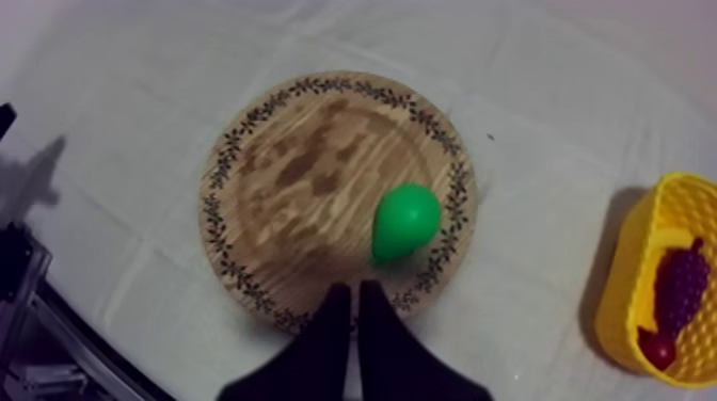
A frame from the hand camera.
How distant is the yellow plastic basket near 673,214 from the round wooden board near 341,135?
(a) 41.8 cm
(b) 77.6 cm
a

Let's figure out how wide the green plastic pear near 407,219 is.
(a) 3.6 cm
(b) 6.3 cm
b

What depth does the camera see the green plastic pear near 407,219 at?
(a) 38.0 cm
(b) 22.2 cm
a

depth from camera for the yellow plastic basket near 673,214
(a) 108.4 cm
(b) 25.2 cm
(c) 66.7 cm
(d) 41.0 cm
d

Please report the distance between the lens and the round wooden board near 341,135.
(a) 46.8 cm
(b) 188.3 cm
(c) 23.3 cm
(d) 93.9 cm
a

